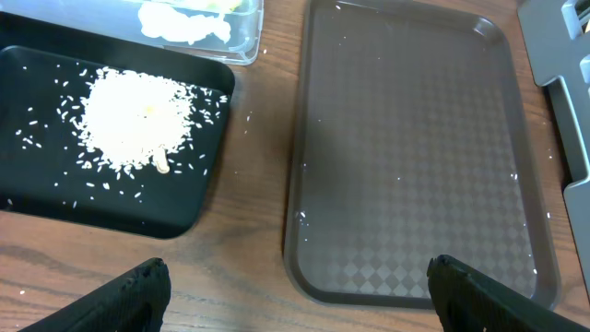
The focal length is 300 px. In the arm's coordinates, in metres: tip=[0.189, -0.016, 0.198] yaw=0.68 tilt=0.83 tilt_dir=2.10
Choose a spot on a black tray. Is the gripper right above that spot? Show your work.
Black tray: at (417, 188)
Where the gripper would land: (258, 277)
Error right in the picture ≈ 0.174 m
Error up in the picture ≈ 0.098 m
Picture right, in the arm's axes = (cos(yaw), sin(yaw)) = (cos(0.68), sin(0.68)) = (0.778, 0.629)
Picture up, in the arm's axes = (-sin(yaw), cos(yaw)) = (-0.629, 0.778)
Move = error right * picture right + error up * picture up = 0.174 * (0.778, 0.629) + 0.098 * (-0.629, 0.778) = (0.074, 0.186) m
Target = tip + move = (0.189, -0.016) + (0.074, 0.186) = (0.263, 0.170) m
Distance to move = sqrt(0.074^2 + 0.186^2) = 0.200 m
Lined up (within 0.02 m)? 0.200 >= 0.02, so no
